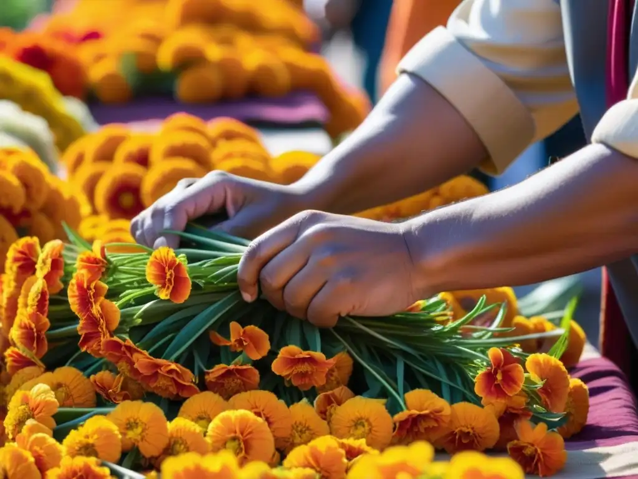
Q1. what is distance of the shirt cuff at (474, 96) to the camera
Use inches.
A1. 49.5 in

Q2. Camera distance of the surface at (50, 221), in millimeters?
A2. 1338 mm

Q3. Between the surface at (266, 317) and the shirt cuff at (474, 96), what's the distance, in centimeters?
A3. 29.3 cm

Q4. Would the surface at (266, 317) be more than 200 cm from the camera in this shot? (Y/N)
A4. N

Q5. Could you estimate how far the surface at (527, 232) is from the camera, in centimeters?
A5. 98.6 cm

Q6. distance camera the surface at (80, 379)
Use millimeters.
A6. 1037 mm

